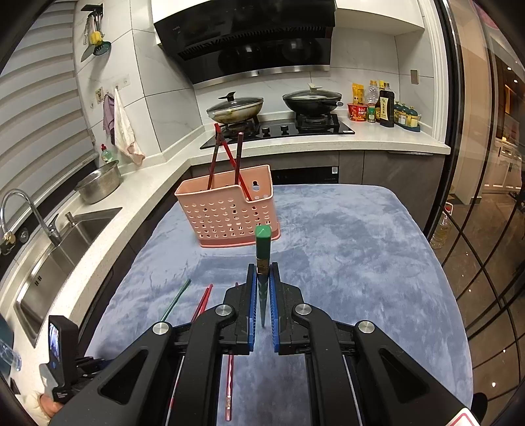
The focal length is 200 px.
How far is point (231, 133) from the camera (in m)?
1.034
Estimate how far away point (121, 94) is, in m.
0.663
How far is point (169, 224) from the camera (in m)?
0.550
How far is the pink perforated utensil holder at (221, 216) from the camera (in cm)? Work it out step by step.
True size: about 16.0 cm
Edges: (220, 172), (234, 246)
Size in pixels = sqrt((234 - 220)^2 + (246 - 172)^2) = 75 px
Depth = focal length * true size / size in pixels = 200 * 16.0 / 75 = 42.7 cm
